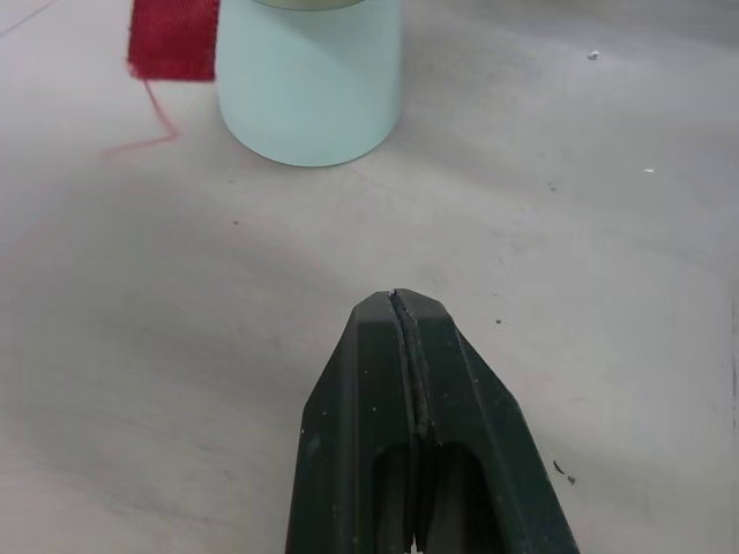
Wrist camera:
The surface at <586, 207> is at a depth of 0.174 m.
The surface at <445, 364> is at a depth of 0.067 m.
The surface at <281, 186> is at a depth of 0.175 m.
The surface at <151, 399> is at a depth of 0.130 m.
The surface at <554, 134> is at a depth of 0.195 m.
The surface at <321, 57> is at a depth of 0.152 m.
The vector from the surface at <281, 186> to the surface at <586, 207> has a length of 0.118 m.
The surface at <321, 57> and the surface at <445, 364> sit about 0.124 m from each other.
